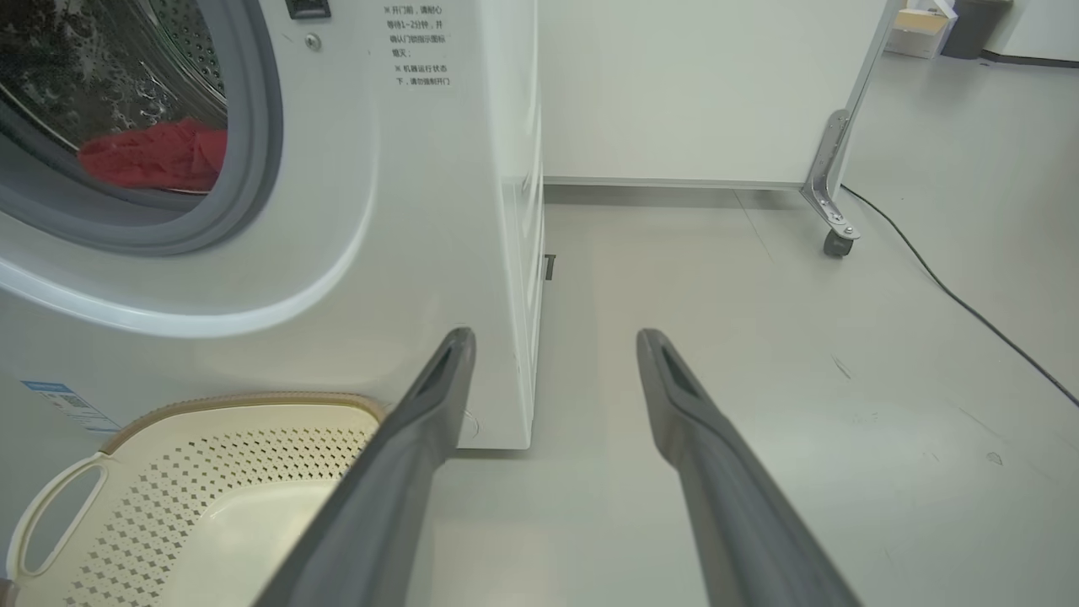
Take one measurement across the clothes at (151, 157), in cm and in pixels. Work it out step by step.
Physical span: about 5.2 cm
Opposite edges: (149, 188), (154, 125)
Apparent span = sqrt((154 - 149)^2 + (188 - 125)^2) = 63 px
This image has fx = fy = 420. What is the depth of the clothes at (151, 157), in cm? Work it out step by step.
Distance from the camera = focal length * physical span / apparent span = 420 * 5.2 / 63 = 34.7 cm
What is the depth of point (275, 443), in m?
0.425
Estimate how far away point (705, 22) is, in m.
0.671
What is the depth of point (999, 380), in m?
0.560
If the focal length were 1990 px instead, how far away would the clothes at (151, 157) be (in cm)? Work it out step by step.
Distance from the camera = focal length * physical span / apparent span = 1990 * 5.2 / 63 = 164.3 cm
